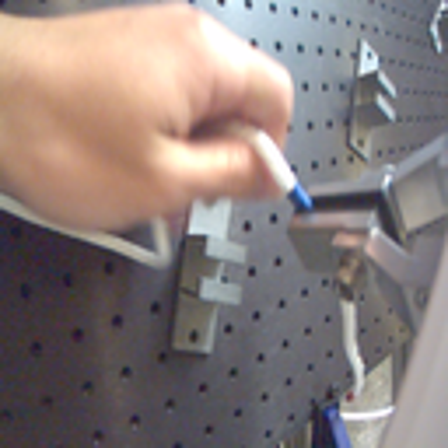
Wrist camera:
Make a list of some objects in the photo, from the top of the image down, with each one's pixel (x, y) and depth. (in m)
metal bracket: [372, 99]; 0.320 m
metal bracket: [204, 288]; 0.205 m

